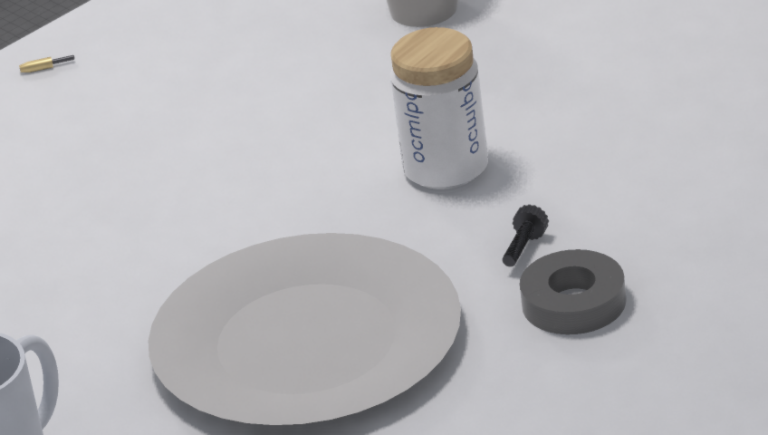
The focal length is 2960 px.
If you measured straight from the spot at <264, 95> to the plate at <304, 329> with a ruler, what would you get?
about 0.31 meters

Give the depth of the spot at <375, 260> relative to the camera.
about 2.05 meters

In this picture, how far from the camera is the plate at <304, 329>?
about 2.01 meters

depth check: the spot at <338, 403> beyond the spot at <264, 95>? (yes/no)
no

